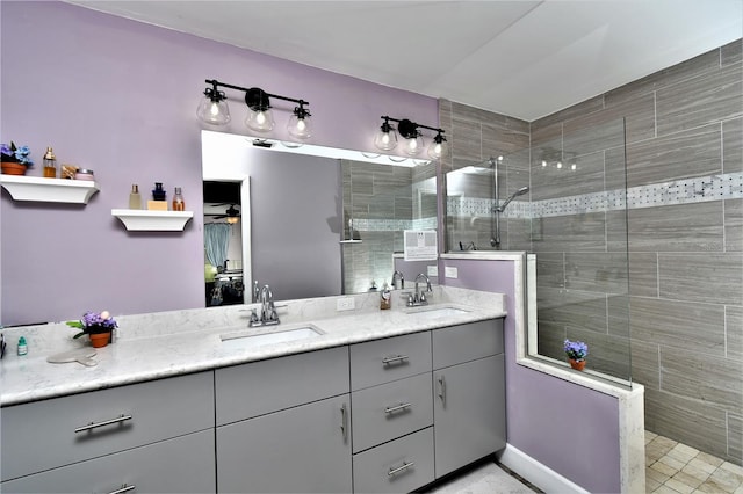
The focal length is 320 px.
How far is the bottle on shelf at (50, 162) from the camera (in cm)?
144.6
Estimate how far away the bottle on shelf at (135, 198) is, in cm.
160.1
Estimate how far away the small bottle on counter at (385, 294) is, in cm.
225.2
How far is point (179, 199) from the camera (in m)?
1.679
